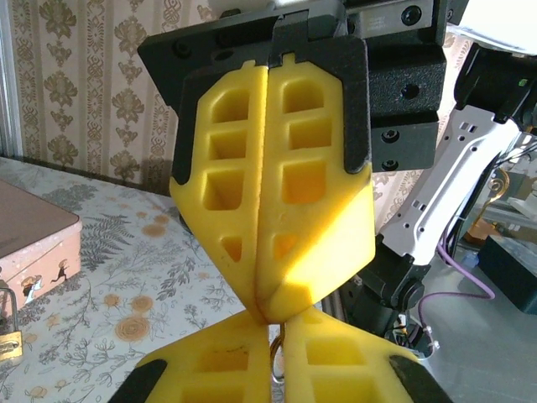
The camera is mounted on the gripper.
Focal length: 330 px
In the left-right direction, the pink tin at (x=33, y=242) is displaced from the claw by 27.5 centimeters left.
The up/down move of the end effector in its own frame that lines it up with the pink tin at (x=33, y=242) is 13.1 centimeters down.
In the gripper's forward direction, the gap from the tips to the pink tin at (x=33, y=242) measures 24.3 centimeters.
